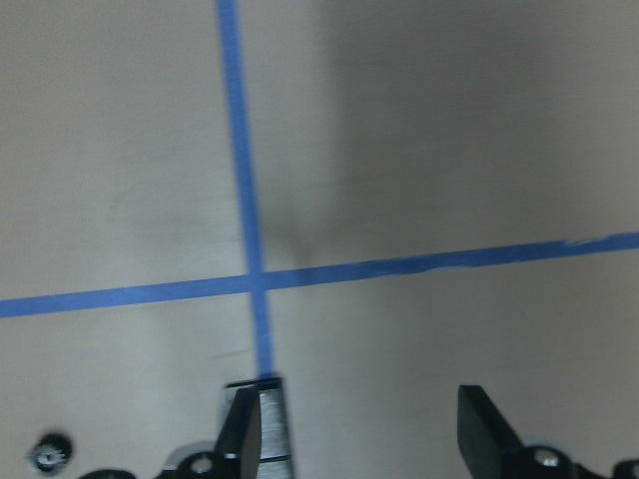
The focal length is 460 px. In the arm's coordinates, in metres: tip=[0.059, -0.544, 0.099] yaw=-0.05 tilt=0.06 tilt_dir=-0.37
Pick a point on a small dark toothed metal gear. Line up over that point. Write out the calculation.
Small dark toothed metal gear: at (50, 456)
Spot straight below the gripper: (335, 317)
Error right in the image ~ -0.166 m
Error up in the image ~ -0.075 m
Image right, in the arm's axes = (cos(yaw), sin(yaw)) = (cos(-0.05), sin(-0.05)) = (0.999, -0.050)
Image up, in the arm's axes = (-sin(yaw), cos(yaw)) = (0.050, 0.999)
Move = error right * image right + error up * image up = -0.166 * (0.999, -0.050) + (-0.075) * (0.050, 0.999) = (-0.170, -0.067) m
Goal = tip + move = (0.059, -0.544) + (-0.170, -0.067) = (-0.111, -0.611) m
Length of the move = sqrt((-0.170)**2 + (-0.067)**2) = 0.183 m
Lined up to begin with (within 0.02 m)? 0.183 >= 0.02, so no
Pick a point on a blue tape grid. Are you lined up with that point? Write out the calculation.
Blue tape grid: at (254, 283)
Spot straight below the gripper: (335, 317)
Error right in the image ~ -0.045 m
Error up in the image ~ 0.022 m
Image right, in the arm's axes = (cos(yaw), sin(yaw)) = (cos(-0.05), sin(-0.05)) = (0.999, -0.050)
Image up, in the arm's axes = (-sin(yaw), cos(yaw)) = (0.050, 0.999)
Move = error right * image right + error up * image up = -0.045 * (0.999, -0.050) + 0.022 * (0.050, 0.999) = (-0.044, 0.024) m
Goal = tip + move = (0.059, -0.544) + (-0.044, 0.024) = (0.015, -0.520) m
Length of the move = sqrt((-0.044)**2 + 0.024**2) = 0.050 m
Lined up (within 0.02 m)? 0.050 >= 0.02, so no
